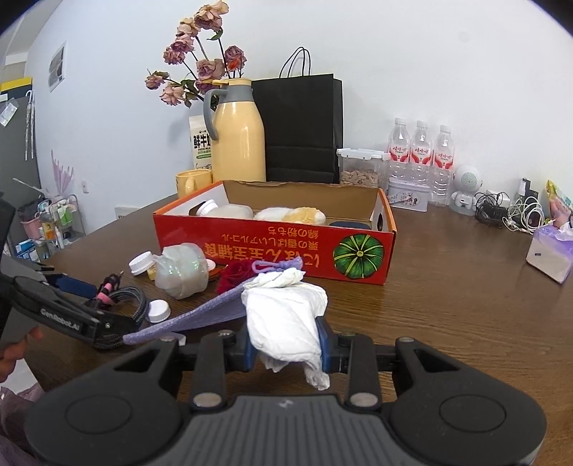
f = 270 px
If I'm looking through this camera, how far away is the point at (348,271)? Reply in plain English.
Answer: Along the camera's viewing axis, the point at (348,271) is 0.315m out.
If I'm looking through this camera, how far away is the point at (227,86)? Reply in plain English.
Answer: Along the camera's viewing axis, the point at (227,86) is 0.536m out.
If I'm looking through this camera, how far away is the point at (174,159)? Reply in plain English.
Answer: Along the camera's viewing axis, the point at (174,159) is 0.977m out.
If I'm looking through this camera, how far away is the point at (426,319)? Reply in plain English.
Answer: Along the camera's viewing axis, the point at (426,319) is 0.256m out.
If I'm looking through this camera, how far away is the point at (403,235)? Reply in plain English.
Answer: Along the camera's viewing axis, the point at (403,235) is 0.462m out.
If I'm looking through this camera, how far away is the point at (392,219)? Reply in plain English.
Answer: Along the camera's viewing axis, the point at (392,219) is 0.315m out.
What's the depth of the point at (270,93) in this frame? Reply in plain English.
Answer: The range from the camera to the point at (270,93) is 0.637m.
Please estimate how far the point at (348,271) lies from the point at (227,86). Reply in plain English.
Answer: Taking depth into account, the point at (348,271) and the point at (227,86) are 0.532m apart.
